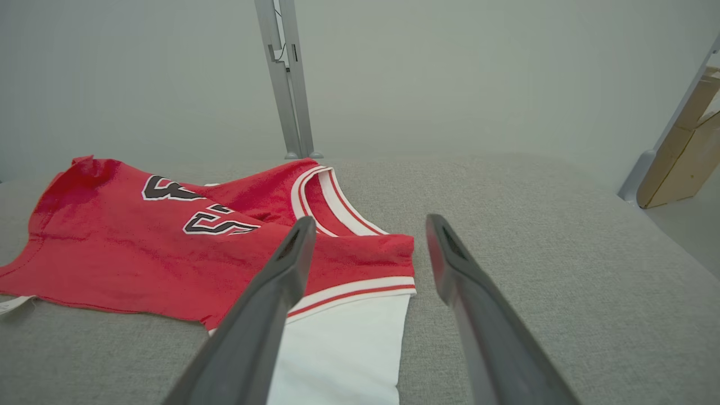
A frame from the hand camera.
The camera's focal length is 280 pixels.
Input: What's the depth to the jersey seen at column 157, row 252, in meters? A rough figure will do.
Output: 0.27
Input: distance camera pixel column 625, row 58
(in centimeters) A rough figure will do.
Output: 61
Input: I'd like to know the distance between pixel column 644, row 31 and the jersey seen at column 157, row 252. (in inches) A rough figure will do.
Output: 39
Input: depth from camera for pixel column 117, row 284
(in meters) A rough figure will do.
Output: 0.24
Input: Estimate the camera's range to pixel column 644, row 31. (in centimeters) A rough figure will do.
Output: 58
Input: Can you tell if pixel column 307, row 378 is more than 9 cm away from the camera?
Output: Yep.
